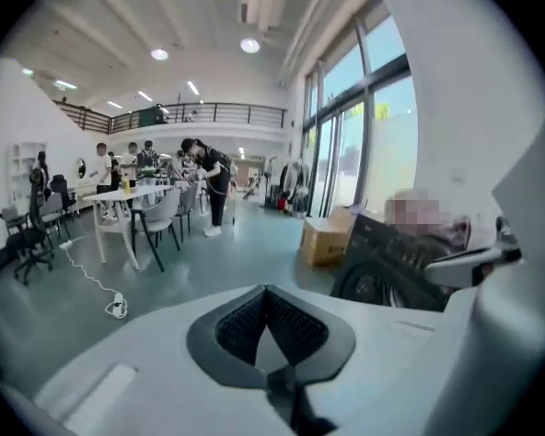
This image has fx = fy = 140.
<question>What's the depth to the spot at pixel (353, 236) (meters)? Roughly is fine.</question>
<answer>0.64 meters</answer>
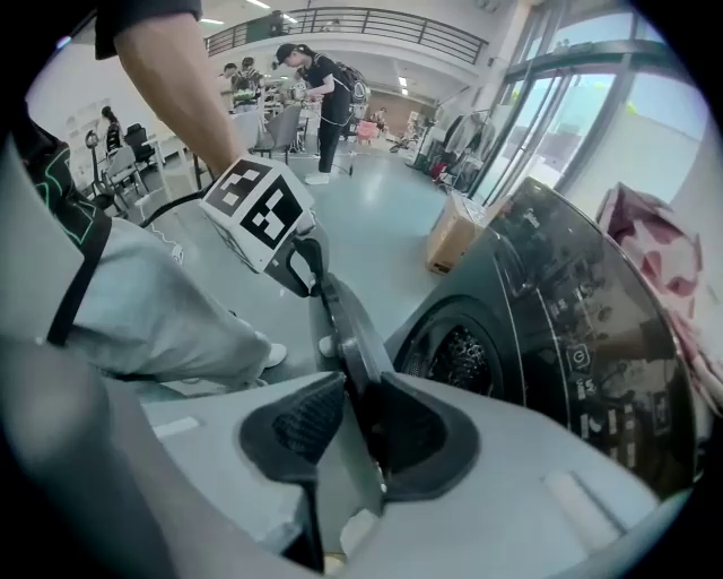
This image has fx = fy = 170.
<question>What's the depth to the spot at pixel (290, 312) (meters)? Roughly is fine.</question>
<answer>0.85 meters</answer>
